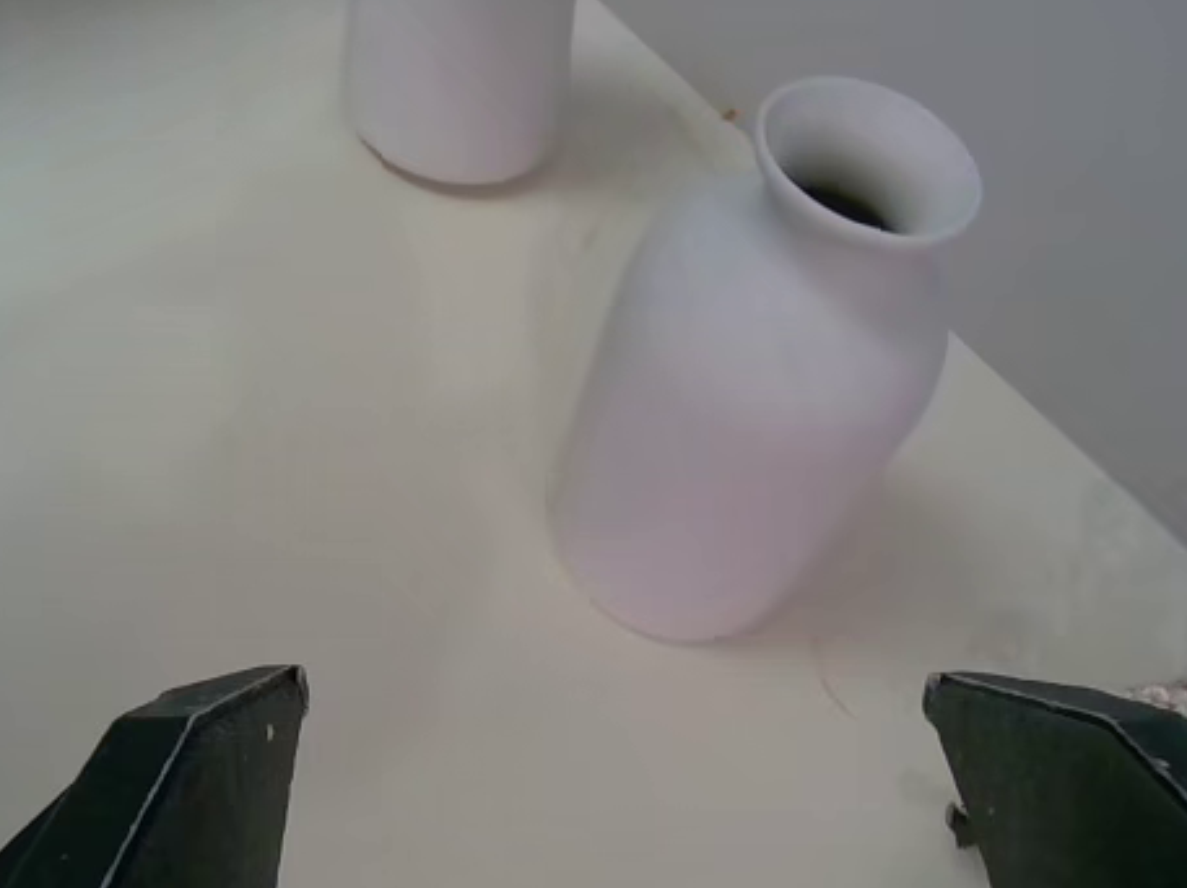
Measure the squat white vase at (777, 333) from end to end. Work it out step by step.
Physical size ≈ 15.0 cm
Edges: (611, 612), (915, 105)
Apparent size = √((915 - 611)² + (612 - 105)²) = 591 px
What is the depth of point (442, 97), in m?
0.344
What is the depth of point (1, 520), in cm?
27.9
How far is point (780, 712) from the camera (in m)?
0.303
